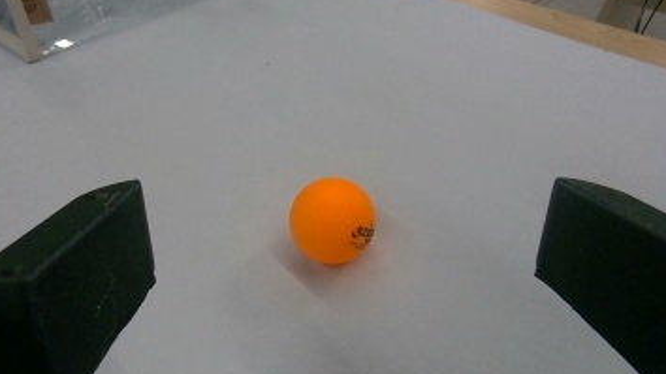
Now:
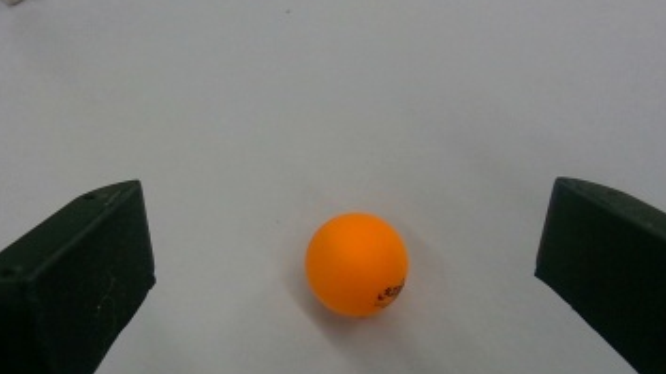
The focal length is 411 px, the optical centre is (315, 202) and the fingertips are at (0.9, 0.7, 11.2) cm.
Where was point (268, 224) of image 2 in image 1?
[254, 209]
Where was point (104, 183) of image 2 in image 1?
[104, 184]
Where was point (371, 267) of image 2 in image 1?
[344, 212]
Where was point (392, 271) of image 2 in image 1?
[362, 215]
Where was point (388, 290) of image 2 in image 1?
[360, 229]
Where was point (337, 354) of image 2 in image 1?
[319, 302]
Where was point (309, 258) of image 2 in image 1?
[291, 214]
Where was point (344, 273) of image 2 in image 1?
[322, 217]
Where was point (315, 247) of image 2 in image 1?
[296, 204]
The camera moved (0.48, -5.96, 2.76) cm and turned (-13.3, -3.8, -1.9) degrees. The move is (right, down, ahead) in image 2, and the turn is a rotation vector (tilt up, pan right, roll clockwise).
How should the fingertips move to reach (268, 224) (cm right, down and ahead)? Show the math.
Same point in image 1: (254, 209)
Lens distortion: small
Without the rotation = (254, 209) rotated by (13.3, 3.8, 1.9) degrees = (282, 111)
Disparity in y = 111 - 224 = -113 px
Pixels from centre = 111 - 202 = -91 px
Depth = (focal length * move down - pixels from centre * move ahead) / disparity = (411 * (-5.96) - (-91) * 2.76) / (-113) = (-2449.56 - (-251.16)) / (-113) = -2198.4 / (-113) = 19.5 cm
Right of the camera = (x - centre x) * depth / focal length = (268 - 315) * 19.5 / 411 = -2.2 cm
Down from the camera = (y - centre y) * depth / focal length = (224 - 202) * 19.5 / 411 = 1.0 cm
Offset = (right, down, depth) - fingertips = (-2.2, 1.0, 19.5) - (0.9, 0.7, 11.2) = (-3.1, 0.3, 8.3) cm
Between the fingers? no
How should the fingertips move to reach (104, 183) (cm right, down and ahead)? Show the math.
Same point in image 1: (104, 184)
Lens distortion: small
Without the rotation = (104, 184) rotated by (13.3, 3.8, 1.9) degrees = (132, 81)
Disparity in y = 81 - 183 = -102 px
Pixels from centre = 81 - 202 = -121 px
Depth = (focal length * move down - pixels from centre * move ahead) / disparity = (411 * (-5.96) - (-121) * 2.76) / (-102) = (-2449.56 - (-333.96)) / (-102) = -2115.6 / (-102) = 20.7 cm
Right of the camera = (x - centre x) * depth / focal length = (104 - 315) * 20.7 / 411 = -10.6 cm
Down from the camera = (y - centre y) * depth / focal length = (183 - 202) * 20.7 / 411 = -1.0 cm
Offset = (right, down, depth) - fingertips = (-10.6, -1.0, 20.7) - (0.9, 0.7, 11.2) = (-11.5, -1.7, 9.5) cm
Between the fingers? no
